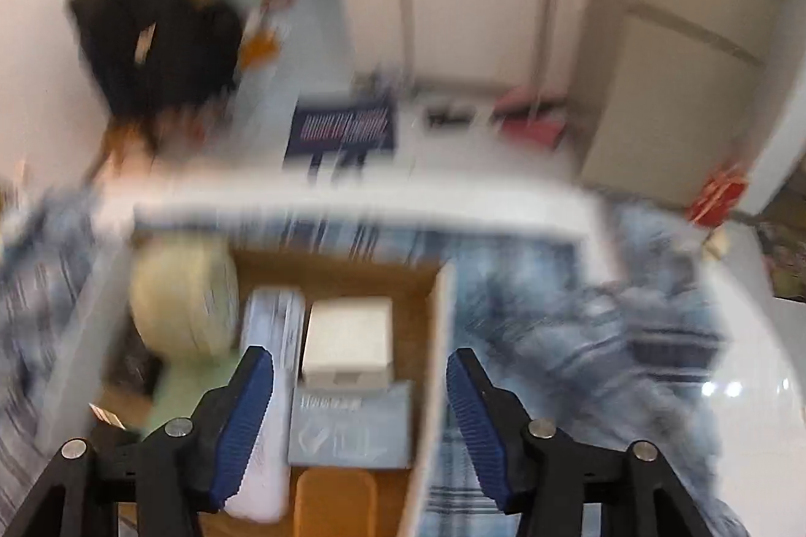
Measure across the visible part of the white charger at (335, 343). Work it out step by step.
Actual size ~ 4.7 cm
Opposite edges: (304, 344), (392, 342)
Apparent size = sqrt((392 - 304)**2 + (344 - 342)**2) = 88 px
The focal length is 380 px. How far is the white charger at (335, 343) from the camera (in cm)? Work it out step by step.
Distance = focal length * actual size / apparent size = 380 * 4.7 / 88 = 20.3 cm
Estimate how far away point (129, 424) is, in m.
0.194
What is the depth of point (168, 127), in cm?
171.6
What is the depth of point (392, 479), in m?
0.180
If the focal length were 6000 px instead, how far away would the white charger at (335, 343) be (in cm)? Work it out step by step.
Distance = focal length * actual size / apparent size = 6000 * 4.7 / 88 = 320.5 cm
